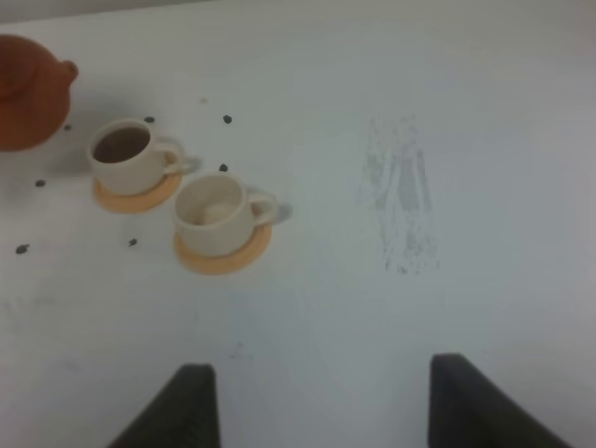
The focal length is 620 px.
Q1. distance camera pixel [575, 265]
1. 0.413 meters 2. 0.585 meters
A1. 1

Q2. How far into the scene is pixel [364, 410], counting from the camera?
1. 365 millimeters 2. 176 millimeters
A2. 1

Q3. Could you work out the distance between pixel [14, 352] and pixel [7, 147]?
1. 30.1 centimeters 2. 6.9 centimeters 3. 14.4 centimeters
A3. 3

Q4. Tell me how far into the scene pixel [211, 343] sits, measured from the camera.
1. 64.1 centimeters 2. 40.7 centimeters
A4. 2

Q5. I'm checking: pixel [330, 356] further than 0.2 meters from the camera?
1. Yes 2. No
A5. 1

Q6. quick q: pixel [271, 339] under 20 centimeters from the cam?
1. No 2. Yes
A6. 1

